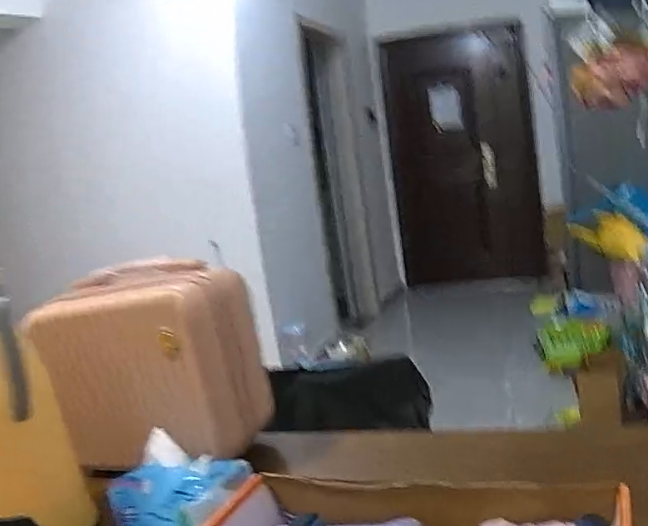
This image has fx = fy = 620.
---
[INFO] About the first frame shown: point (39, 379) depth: 0.61 meters.
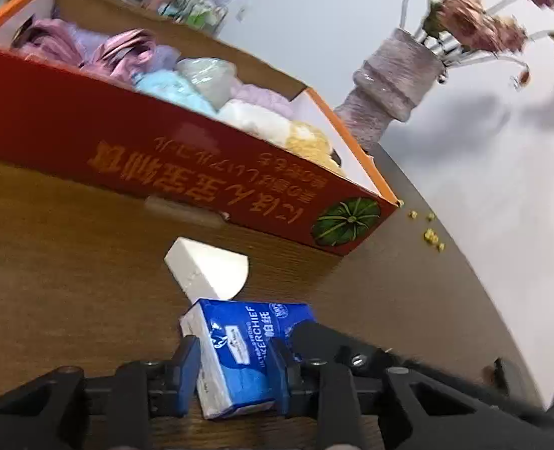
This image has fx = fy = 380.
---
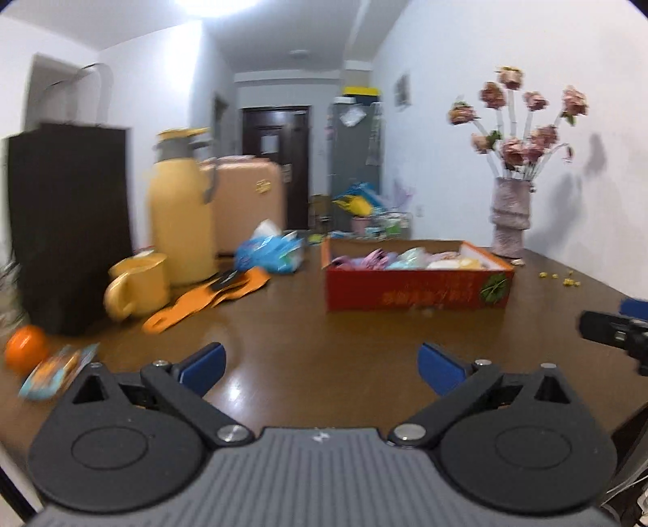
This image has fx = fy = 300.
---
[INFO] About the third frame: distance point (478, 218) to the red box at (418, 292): 1.10 meters.
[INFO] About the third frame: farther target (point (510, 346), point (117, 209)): Point (117, 209).
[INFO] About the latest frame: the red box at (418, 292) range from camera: 0.45 meters.
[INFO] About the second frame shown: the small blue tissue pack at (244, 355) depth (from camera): 0.15 meters.
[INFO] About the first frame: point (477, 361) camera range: 3.16 meters.
